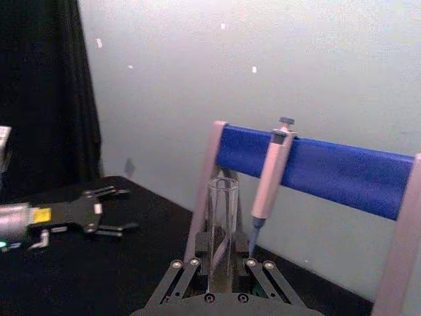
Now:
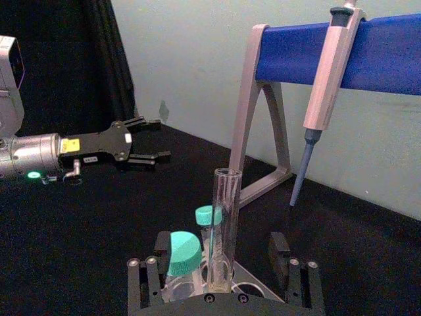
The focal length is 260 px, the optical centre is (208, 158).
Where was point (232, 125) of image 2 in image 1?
[194, 190]
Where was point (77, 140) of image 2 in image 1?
[47, 210]
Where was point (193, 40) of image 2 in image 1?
[163, 111]
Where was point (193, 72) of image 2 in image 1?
[161, 138]
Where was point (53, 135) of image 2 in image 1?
[24, 205]
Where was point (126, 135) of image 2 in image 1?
[96, 205]
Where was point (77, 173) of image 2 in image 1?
[46, 244]
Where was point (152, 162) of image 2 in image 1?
[120, 234]
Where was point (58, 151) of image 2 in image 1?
[28, 222]
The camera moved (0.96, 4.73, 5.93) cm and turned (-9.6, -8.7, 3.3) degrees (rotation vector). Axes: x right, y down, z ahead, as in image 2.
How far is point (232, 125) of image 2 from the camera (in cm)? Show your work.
In image 1: (194, 190)
Lens distortion: small
Corrected for the turn = (194, 190) rotated by (9.6, 8.7, -3.3) degrees = (234, 146)
Parallax in y = 146 - 125 = 21 px
Pixels from centre = 146 - 158 = -12 px
Depth = (focal length * move down - pixels from centre * move ahead) / parallax = (260 * 4.73 - (-12) * 5.93) / 21 = (1229.8 - (-71.16)) / 21 = 1300.96 / 21 = 62.0 cm
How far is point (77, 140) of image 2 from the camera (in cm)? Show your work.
In image 1: (47, 210)
Lens distortion: small
Corrected for the turn = (47, 210) rotated by (9.6, 8.7, -3.3) degrees = (102, 171)
Parallax in y = 171 - 140 = 31 px
Pixels from centre = 171 - 158 = 13 px
Depth = (focal length * move down - pixels from centre * move ahead) / parallax = (260 * 4.73 - 13 * 5.93) / 31 = (1229.8 - 77.09) / 31 = 1152.71 / 31 = 37.2 cm
